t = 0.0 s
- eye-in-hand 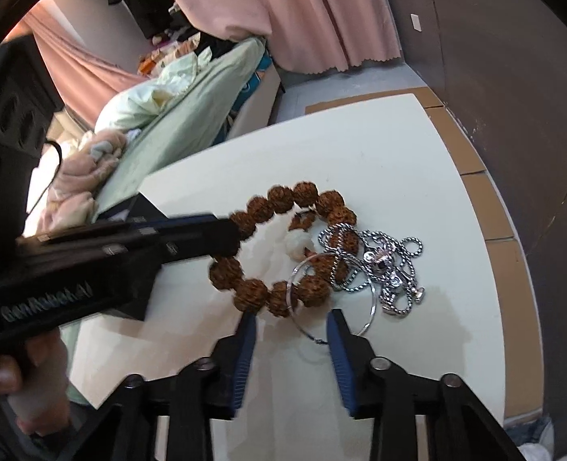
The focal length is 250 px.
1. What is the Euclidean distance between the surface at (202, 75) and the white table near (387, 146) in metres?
Roughly 1.021 meters
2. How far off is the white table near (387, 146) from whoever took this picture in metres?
Roughly 0.192 meters
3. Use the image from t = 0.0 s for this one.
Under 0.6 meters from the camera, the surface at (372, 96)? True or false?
False
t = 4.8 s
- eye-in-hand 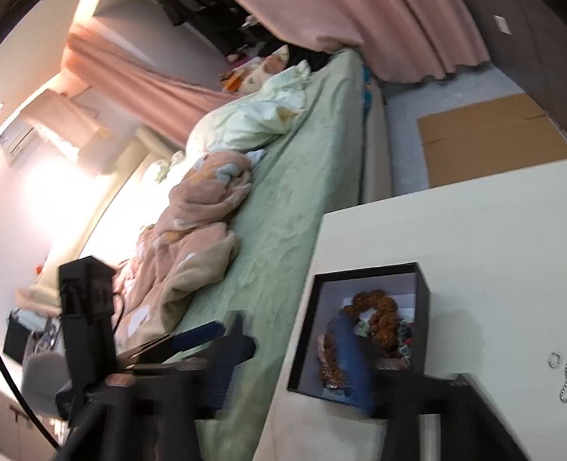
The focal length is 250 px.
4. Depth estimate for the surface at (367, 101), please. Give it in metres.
Roughly 0.884 meters
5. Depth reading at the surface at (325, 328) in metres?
Roughly 0.229 meters
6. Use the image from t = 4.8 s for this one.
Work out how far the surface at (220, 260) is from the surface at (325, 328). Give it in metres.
Roughly 0.287 meters
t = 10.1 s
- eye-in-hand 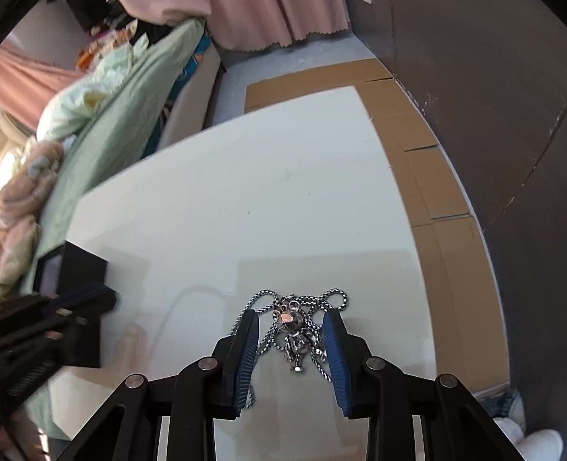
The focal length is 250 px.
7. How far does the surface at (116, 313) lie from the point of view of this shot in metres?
Roughly 0.184 meters
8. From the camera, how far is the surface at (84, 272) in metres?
Roughly 0.185 meters
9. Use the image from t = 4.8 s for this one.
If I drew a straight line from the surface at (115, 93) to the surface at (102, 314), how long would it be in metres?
Roughly 2.510 meters
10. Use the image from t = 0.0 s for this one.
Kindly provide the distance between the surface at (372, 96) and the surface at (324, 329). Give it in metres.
Roughly 1.279 meters
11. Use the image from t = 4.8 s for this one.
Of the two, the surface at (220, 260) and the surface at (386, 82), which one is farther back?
The surface at (386, 82)
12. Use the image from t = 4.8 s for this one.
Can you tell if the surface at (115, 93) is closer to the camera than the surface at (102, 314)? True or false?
False
